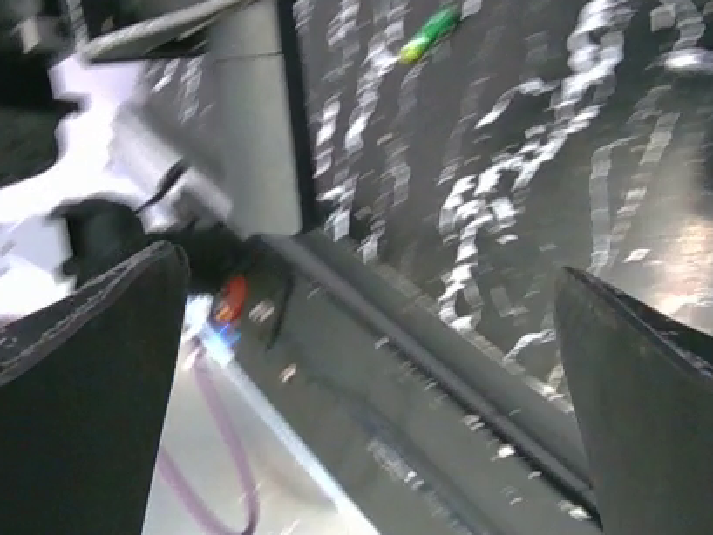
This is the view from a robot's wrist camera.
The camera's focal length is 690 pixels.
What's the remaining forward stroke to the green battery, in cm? 27.2 cm
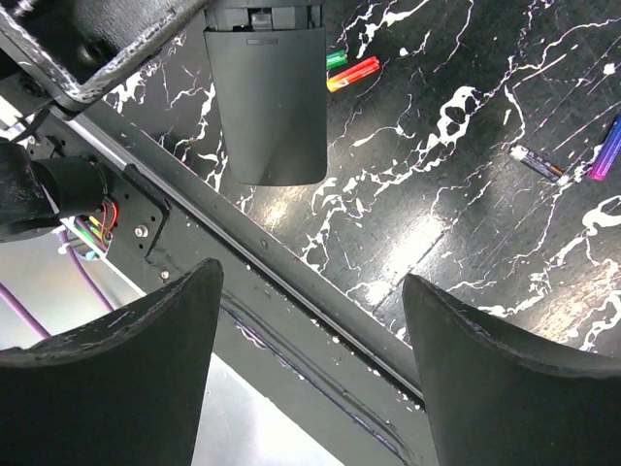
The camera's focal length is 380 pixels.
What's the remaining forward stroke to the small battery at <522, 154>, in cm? 13.9 cm
